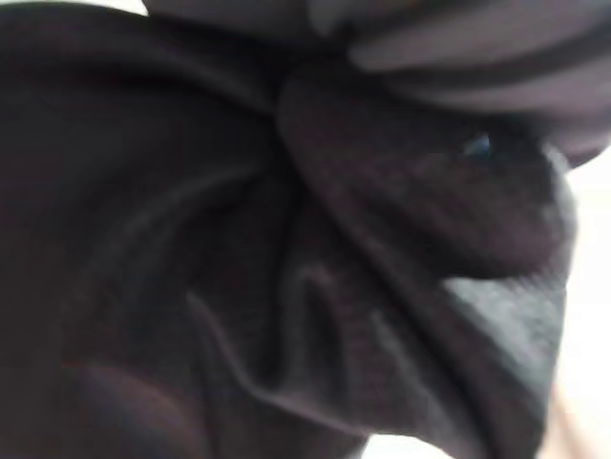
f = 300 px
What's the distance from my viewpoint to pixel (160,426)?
about 6.1 cm
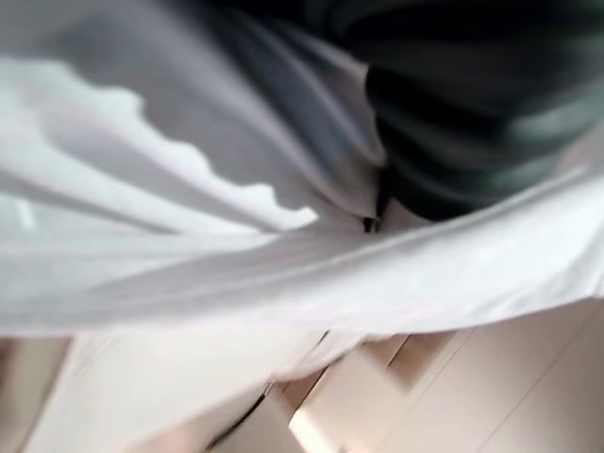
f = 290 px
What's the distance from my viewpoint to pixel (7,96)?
about 11.2 cm
